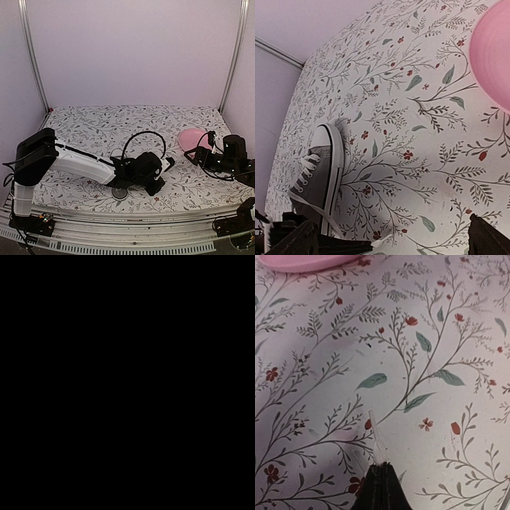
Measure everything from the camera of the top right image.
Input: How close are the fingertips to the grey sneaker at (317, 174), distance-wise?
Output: 27 cm
